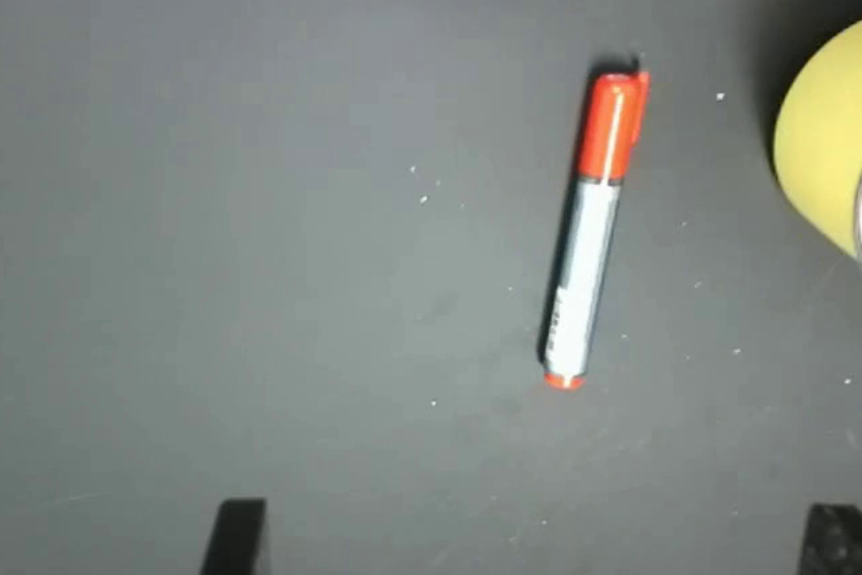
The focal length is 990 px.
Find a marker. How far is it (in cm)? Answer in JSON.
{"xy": [622, 88], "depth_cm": 37.3}
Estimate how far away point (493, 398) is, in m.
0.45
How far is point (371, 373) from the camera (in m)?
0.44
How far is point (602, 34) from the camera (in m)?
0.37
